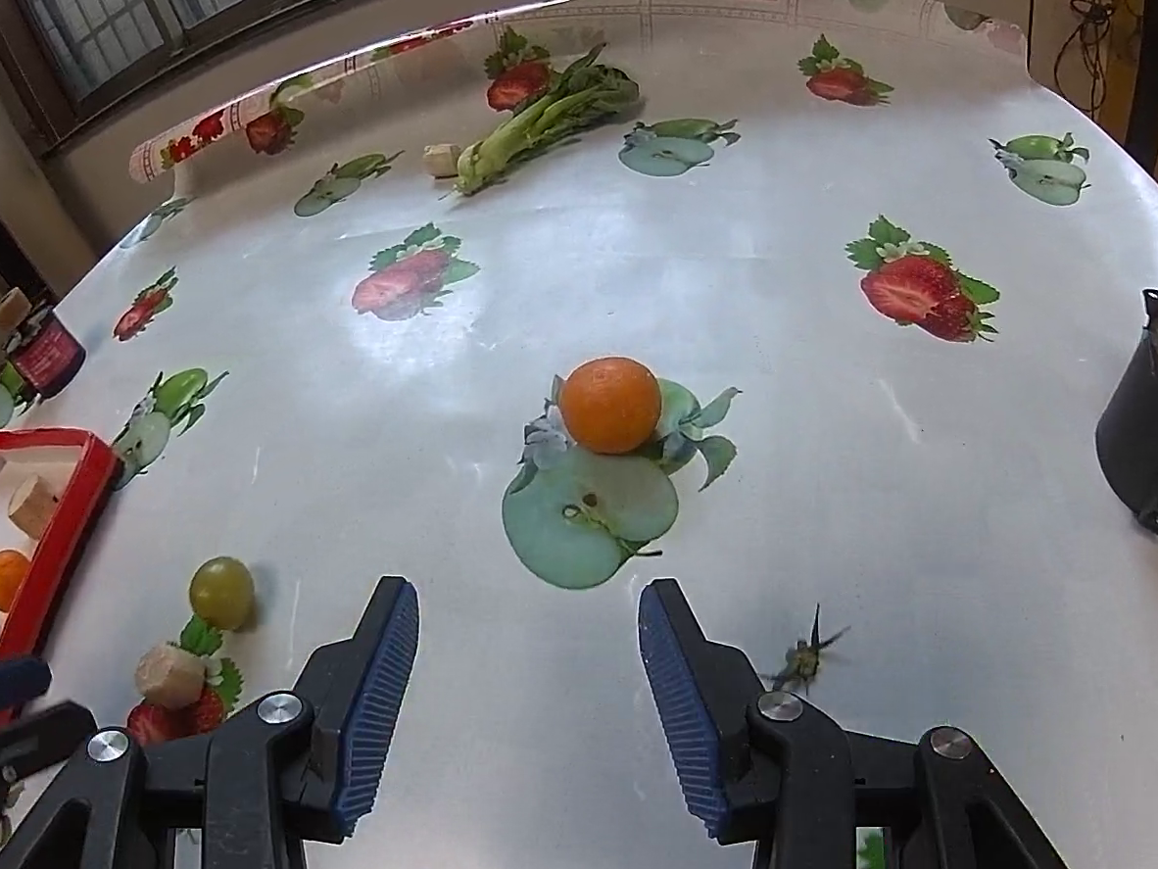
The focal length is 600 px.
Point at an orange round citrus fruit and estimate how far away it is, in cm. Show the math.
Location: (608, 402)
Edges: (558, 405), (661, 405)
Apparent size = 661 - 558 = 103 px
Actual size ≈ 3.6 cm
Distance = focal length · actual size / apparent size = 600 · 3.6 / 103 = 21.0 cm
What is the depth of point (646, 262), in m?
0.284
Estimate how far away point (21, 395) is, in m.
0.377
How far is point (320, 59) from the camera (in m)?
1.163
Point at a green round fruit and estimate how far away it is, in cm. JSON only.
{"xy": [222, 583], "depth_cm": 19.9}
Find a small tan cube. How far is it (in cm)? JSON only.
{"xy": [31, 504], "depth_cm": 25.7}
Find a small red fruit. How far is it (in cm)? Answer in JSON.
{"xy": [908, 286], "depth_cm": 23.2}
